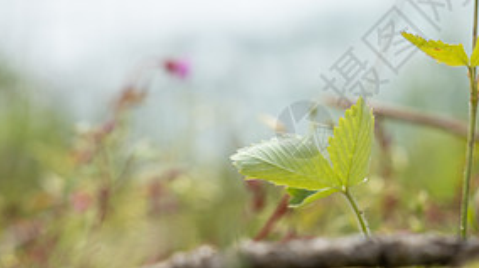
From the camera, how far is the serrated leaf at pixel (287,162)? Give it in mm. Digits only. 340
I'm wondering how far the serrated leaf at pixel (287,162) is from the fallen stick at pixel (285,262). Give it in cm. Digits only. 5.7
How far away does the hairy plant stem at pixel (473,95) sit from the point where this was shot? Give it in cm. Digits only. 34.2
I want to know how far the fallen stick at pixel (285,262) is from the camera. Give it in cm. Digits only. 28.6
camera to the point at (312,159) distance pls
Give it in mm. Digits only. 341
